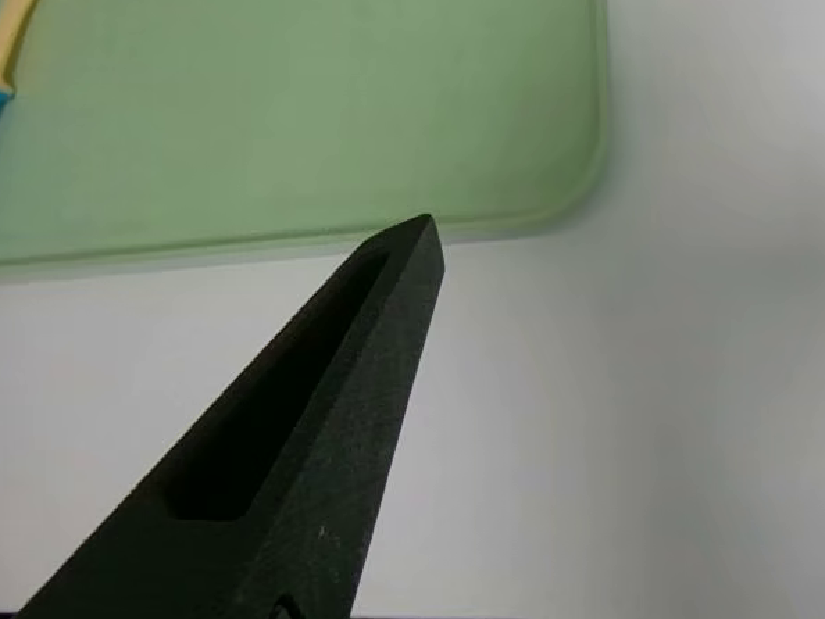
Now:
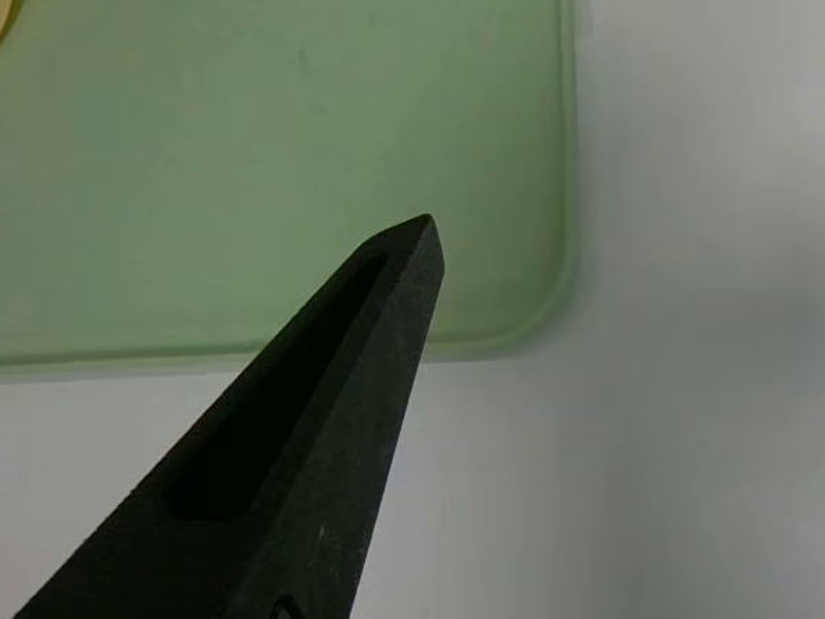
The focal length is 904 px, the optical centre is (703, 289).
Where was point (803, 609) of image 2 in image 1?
[823, 461]
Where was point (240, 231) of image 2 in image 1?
[297, 128]
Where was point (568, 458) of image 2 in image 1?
[605, 329]
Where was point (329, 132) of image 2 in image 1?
[375, 32]
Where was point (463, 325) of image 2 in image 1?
[499, 206]
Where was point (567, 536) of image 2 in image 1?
[606, 399]
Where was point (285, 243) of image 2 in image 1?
[339, 138]
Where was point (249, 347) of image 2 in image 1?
[310, 236]
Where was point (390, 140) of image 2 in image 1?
[432, 38]
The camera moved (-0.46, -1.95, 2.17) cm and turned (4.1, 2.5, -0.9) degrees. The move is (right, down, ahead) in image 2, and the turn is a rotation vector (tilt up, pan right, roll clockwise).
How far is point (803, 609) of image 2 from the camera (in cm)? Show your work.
In image 1: (823, 461)
Lens distortion: small
Corrected for the turn = (823, 461) rotated by (-4.1, -2.5, 0.9) degrees = (781, 530)
Disparity in y = 530 - 609 = -79 px
Pixels from centre = 530 - 289 = 241 px
Depth = (focal length · move down - pixels from centre · move ahead) / disparity = (904 · (-1.95) - 241 · 2.17) / (-79) = (-1762.8 - 522.97) / (-79) = -2285.77 / (-79) = 28.9 cm
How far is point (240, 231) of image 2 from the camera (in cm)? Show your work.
In image 1: (297, 128)
Lens distortion: small
Corrected for the turn = (297, 128) rotated by (-4.1, -2.5, 0.9) degrees = (255, 185)
Disparity in y = 185 - 231 = -46 px
Pixels from centre = 185 - 289 = -104 px
Depth = (focal length · move down - pixels from centre · move ahead) / disparity = (904 · (-1.95) - (-104) · 2.17) / (-46) = (-1762.8 - (-225.68)) / (-46) = -1537.12 / (-46) = 33.4 cm
